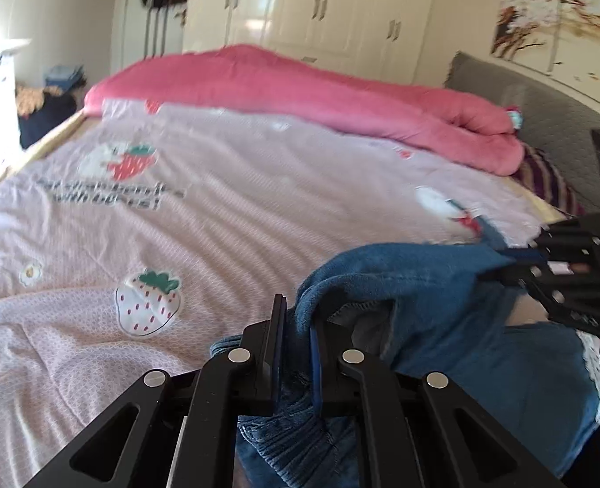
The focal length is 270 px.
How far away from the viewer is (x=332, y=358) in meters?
0.078

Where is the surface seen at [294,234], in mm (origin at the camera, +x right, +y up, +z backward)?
(-6, 11, -310)

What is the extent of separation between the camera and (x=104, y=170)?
334 mm

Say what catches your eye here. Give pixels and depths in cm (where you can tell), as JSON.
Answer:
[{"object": "tree", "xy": [555, 12]}, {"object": "big bed", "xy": [250, 203], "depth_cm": 33.4}, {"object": "thick pink blanket", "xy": [317, 88], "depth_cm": 60.0}, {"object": "gray headboard", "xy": [537, 106]}]

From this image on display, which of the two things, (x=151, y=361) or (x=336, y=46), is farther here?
(x=336, y=46)

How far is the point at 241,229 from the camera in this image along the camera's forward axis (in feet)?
0.976

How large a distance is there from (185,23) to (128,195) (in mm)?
2456

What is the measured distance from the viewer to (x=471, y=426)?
4.5 centimetres

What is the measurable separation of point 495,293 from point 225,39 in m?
2.650

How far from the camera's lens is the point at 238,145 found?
0.446 m

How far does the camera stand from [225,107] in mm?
551

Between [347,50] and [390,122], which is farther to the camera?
[347,50]

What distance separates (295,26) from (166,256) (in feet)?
8.476

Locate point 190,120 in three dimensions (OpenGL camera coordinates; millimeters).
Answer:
(-228, 258, -496)

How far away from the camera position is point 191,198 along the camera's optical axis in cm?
32.2

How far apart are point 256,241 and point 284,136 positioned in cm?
30.9

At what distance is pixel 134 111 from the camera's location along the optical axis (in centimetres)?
49.6
